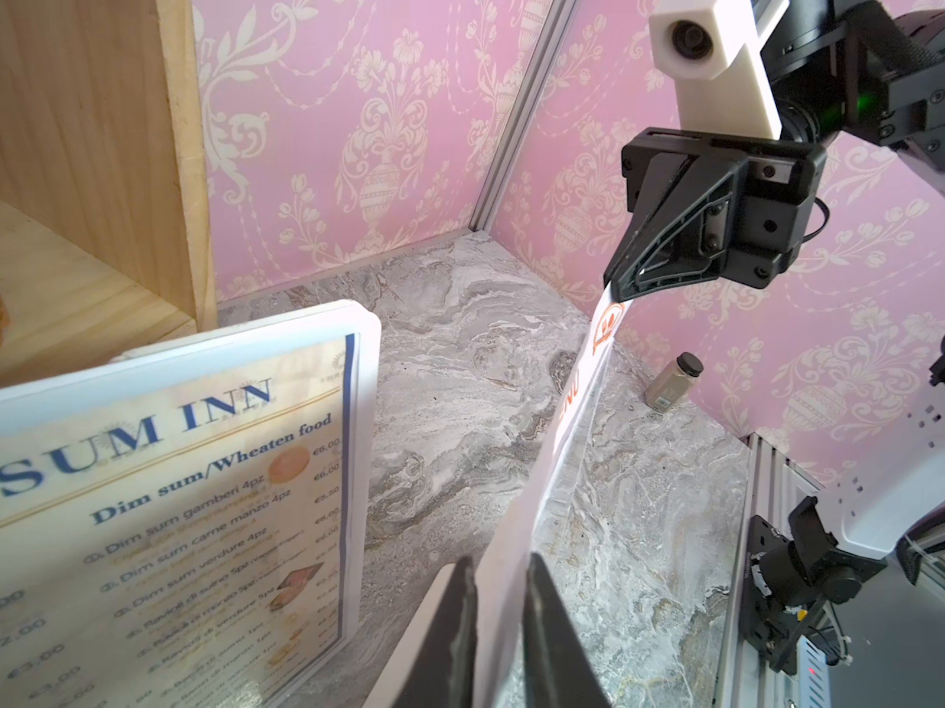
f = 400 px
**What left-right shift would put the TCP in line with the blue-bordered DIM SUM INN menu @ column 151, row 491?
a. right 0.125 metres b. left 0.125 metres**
b.

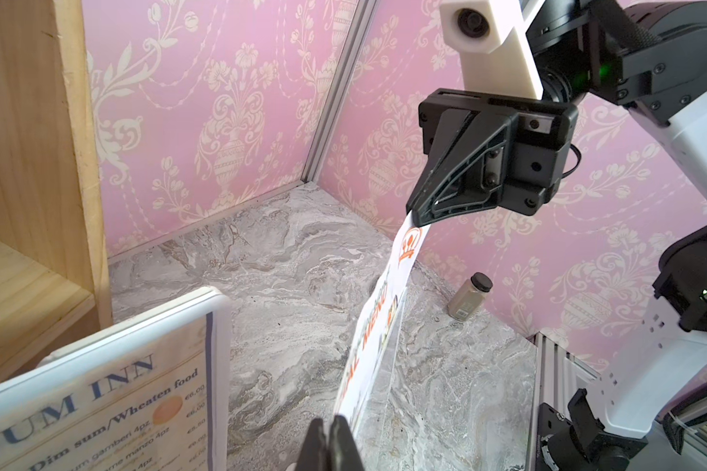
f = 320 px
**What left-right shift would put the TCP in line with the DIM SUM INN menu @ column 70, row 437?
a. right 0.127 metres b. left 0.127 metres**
b.

